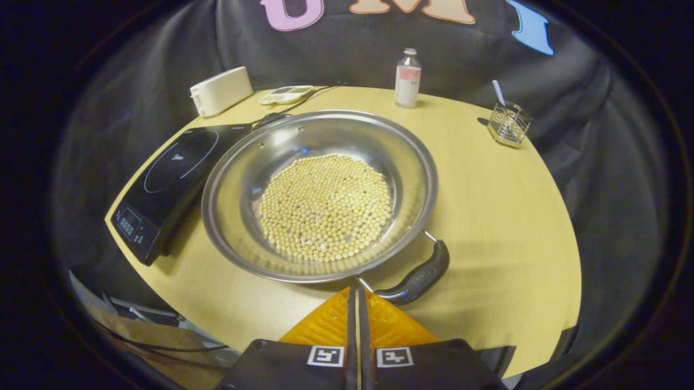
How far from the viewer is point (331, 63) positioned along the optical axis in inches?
23.45

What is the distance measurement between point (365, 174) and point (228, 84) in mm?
657

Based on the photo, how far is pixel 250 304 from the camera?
0.590 ft

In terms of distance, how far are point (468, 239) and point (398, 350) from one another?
210 mm

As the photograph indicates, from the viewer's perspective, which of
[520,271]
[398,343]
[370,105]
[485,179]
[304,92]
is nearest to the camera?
[398,343]

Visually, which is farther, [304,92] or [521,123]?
[304,92]

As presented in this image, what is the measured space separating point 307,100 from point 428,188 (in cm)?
53.2

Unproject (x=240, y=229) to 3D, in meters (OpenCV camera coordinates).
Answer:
(-0.123, 0.043, 0.213)

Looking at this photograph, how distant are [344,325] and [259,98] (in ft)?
2.594

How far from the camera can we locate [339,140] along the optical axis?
12.46 inches

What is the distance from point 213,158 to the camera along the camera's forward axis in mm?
285

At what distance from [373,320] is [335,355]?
0.042m

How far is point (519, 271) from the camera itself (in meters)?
0.176

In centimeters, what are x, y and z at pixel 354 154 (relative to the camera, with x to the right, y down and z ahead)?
(1.2, -7.1, 31.4)

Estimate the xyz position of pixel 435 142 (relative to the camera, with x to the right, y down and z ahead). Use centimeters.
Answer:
(17.5, -12.3, 37.5)

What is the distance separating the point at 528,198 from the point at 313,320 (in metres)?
0.378

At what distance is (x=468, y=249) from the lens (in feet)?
0.695

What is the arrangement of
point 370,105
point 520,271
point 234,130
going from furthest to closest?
point 370,105, point 234,130, point 520,271

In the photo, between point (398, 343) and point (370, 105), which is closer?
point (398, 343)

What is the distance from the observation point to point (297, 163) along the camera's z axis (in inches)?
12.20

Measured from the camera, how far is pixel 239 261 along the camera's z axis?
0.155m

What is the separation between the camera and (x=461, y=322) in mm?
151

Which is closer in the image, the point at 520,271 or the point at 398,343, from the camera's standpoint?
the point at 398,343
